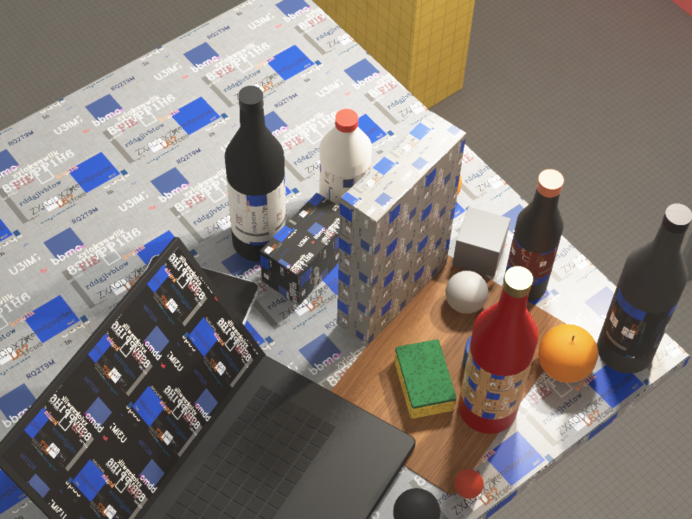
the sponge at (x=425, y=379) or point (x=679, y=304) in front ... The sponge at (x=425, y=379)
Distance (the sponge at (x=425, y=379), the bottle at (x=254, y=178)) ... 0.33 m
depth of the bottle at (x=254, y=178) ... 1.62 m
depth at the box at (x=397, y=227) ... 1.53 m
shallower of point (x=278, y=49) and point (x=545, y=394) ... Point (x=545, y=394)
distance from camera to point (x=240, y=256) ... 1.77 m
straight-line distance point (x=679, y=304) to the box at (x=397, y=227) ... 1.40 m
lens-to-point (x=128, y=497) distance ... 1.52 m
